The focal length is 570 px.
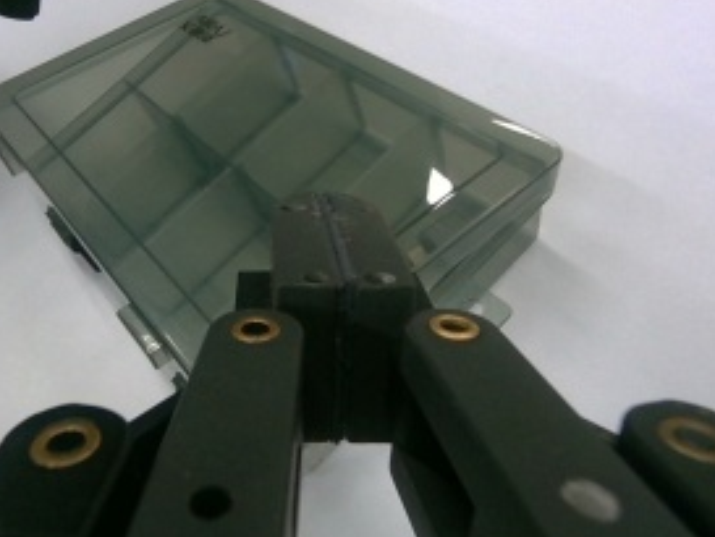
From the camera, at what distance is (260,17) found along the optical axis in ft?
0.891

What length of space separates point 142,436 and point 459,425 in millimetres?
34

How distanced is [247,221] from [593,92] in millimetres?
156

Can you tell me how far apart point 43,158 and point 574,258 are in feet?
0.763

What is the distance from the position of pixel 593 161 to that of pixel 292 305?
191mm

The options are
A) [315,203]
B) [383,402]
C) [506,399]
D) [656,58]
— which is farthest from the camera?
[656,58]

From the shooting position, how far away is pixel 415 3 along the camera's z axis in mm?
304

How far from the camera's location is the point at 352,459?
20.1 centimetres

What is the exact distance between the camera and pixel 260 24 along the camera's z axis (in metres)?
0.272

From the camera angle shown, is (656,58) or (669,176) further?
(656,58)

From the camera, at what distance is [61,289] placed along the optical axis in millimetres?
266

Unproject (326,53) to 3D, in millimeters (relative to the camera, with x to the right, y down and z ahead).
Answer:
(-14, -94, 246)

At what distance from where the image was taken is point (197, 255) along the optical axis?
0.232 metres

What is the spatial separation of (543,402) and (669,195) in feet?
0.618

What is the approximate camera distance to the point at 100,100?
0.269 metres

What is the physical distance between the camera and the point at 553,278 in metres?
0.218

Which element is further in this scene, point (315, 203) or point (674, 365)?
point (674, 365)

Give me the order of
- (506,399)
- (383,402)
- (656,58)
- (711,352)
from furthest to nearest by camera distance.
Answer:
(656,58)
(711,352)
(383,402)
(506,399)

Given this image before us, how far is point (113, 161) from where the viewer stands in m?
0.248

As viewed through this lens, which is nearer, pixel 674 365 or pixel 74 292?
pixel 674 365

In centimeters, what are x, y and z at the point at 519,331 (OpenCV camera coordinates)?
(5.6, 2.2, 21.1)

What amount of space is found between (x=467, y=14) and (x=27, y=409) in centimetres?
28.3

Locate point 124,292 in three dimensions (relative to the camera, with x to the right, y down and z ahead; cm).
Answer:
(-8.7, 0.9, 20.3)
